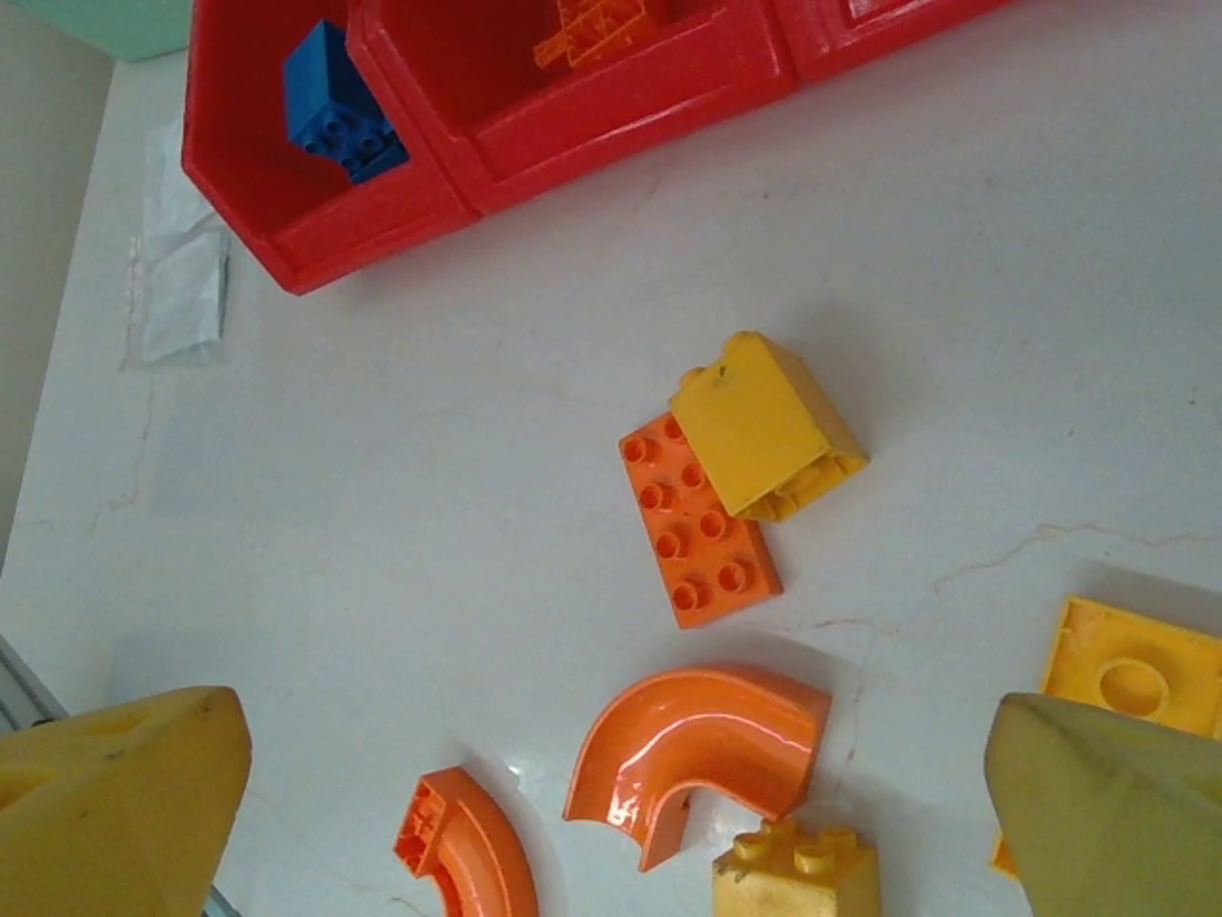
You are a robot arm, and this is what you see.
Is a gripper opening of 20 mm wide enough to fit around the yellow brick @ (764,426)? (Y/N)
N
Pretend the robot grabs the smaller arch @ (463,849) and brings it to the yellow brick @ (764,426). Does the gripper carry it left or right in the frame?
right
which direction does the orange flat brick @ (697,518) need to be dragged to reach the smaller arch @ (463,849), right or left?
left
